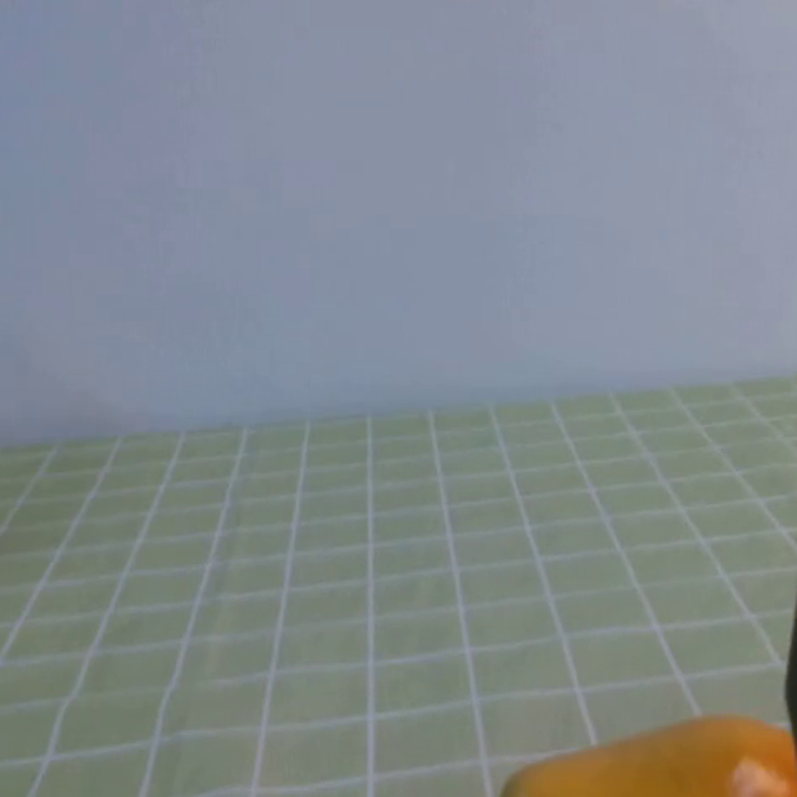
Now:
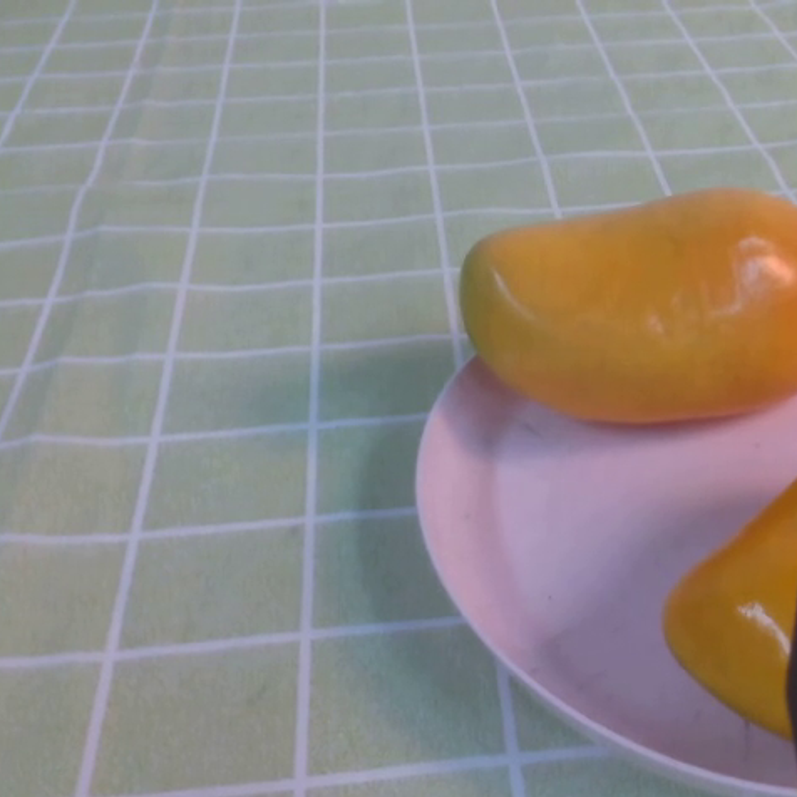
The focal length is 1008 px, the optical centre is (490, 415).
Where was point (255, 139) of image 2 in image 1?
[314, 629]
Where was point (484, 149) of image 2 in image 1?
[512, 629]
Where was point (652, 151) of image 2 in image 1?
[657, 624]
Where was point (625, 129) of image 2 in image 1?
[632, 603]
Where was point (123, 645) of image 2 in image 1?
out of view
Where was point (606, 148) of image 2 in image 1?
[618, 623]
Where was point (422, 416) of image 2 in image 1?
out of view
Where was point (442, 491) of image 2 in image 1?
out of view
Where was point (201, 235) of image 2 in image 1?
[269, 734]
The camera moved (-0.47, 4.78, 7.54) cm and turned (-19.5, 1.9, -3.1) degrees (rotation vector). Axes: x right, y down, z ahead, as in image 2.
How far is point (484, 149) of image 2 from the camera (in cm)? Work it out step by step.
Same point in image 1: (512, 629)
Lens distortion: small
With the camera's turn undone = (512, 629) rotated by (19.5, -1.9, 3.1) degrees = (476, 282)
Shift in y = 282 − 149 = 133 px
Pixels from centre = 282 − 415 = -133 px
Depth = (focal length × move down − pixels from centre × move ahead) ÷ shift = (1008 × 4.78 − (-133) × 7.54) ÷ 133 = (4818.24 − (-1002.82)) ÷ 133 = 5821.06 ÷ 133 = 43.8 cm
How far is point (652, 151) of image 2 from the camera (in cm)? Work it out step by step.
Same point in image 1: (657, 624)
Lens distortion: small
With the camera's turn undone = (657, 624) rotated by (19.5, -1.9, 3.1) degrees = (619, 285)
Shift in y = 285 − 151 = 134 px
Pixels from centre = 285 − 415 = -130 px
Depth = (focal length × move down − pixels from centre × move ahead) ÷ shift = (1008 × 4.78 − (-130) × 7.54) ÷ 134 = (4818.24 − (-980.2)) ÷ 134 = 5798.44 ÷ 134 = 43.3 cm
